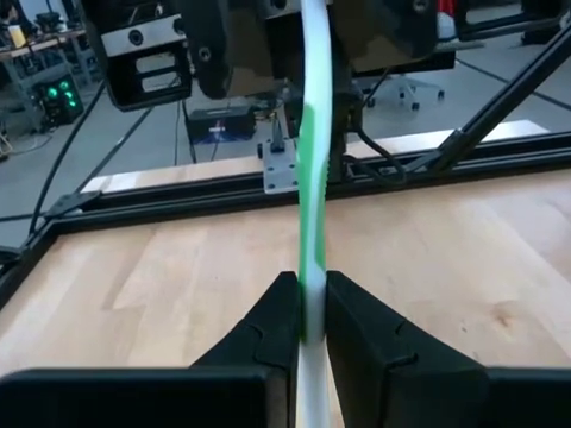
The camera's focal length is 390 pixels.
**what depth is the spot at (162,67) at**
17.2 cm

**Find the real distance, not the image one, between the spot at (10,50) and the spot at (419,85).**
403.7 cm

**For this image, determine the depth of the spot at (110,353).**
31.5 cm

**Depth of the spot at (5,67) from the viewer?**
383.5 cm

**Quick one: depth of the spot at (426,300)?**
33.0 cm

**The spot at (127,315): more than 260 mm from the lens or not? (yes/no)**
yes

